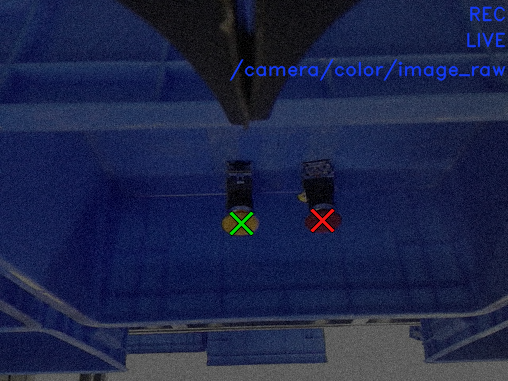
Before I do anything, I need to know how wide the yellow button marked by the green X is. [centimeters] 3.7 cm
